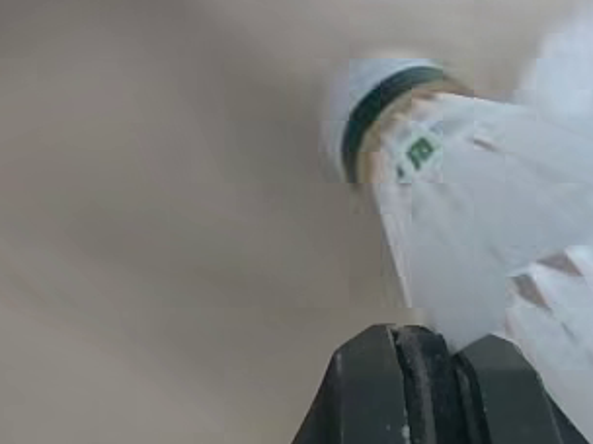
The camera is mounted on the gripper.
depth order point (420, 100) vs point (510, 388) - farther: point (420, 100)
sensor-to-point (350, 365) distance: 7.6cm
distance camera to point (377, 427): 6.7cm
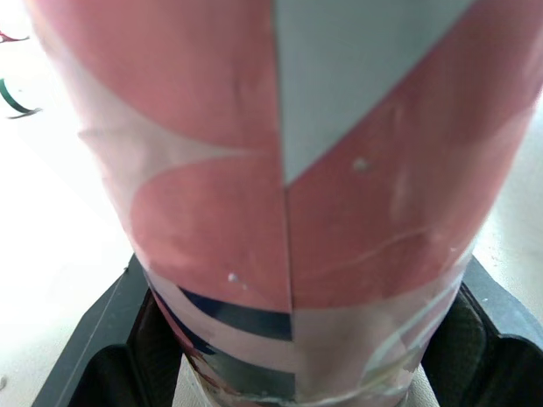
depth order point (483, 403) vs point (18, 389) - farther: point (18, 389)
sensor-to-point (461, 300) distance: 6.3cm
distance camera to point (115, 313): 6.3cm
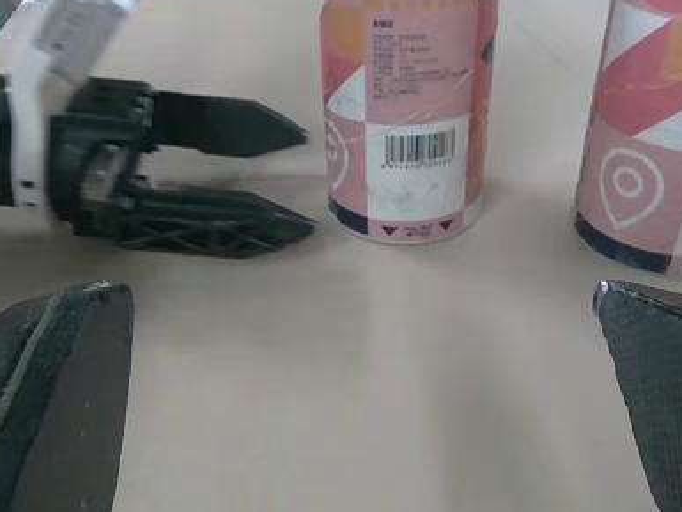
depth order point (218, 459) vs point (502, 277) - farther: point (502, 277)
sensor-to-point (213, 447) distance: 20.8cm
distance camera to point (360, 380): 22.8cm
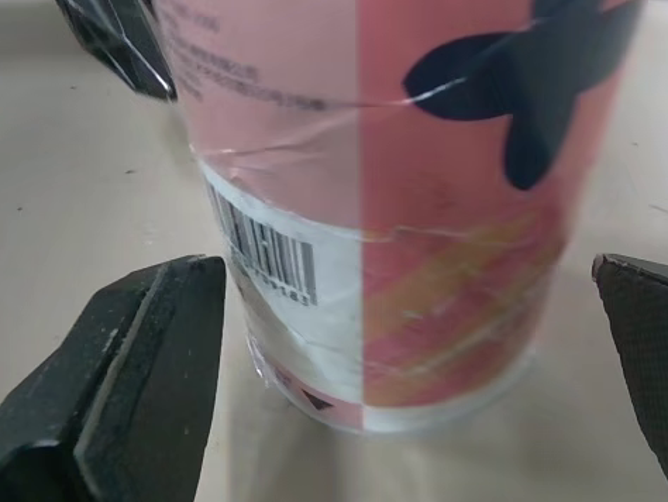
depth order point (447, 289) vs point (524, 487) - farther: point (524, 487)
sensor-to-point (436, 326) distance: 8.1cm
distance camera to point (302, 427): 10.7cm
